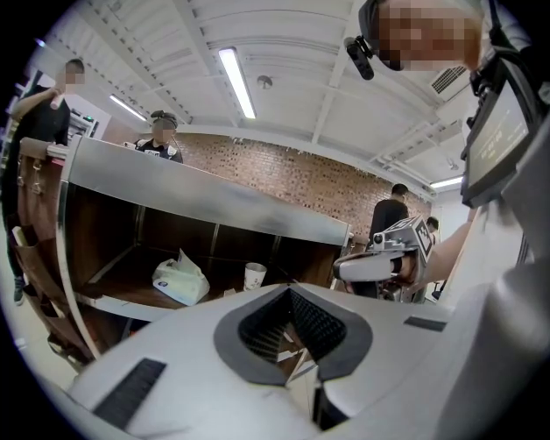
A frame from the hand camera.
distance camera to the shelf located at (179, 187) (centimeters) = 17.5
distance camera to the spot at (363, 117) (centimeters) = 143.3
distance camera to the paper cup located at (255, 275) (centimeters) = 39.1
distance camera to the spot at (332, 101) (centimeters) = 138.1
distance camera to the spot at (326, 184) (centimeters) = 233.0
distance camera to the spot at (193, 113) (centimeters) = 225.9
